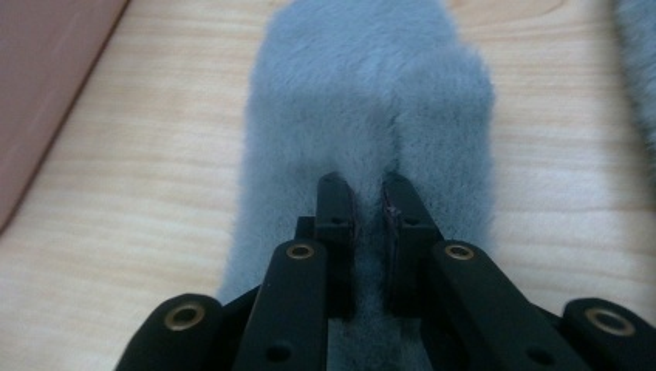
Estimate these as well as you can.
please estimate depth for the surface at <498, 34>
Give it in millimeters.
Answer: Maybe 145 mm.
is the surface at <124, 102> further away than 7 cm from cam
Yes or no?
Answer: Yes.
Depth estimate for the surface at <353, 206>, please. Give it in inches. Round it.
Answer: Maybe 4 in.
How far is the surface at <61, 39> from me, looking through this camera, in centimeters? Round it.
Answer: The surface at <61, 39> sits about 17 cm away.
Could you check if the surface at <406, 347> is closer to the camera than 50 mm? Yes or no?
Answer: No.
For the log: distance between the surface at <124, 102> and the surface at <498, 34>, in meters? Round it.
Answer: Approximately 0.18 m.
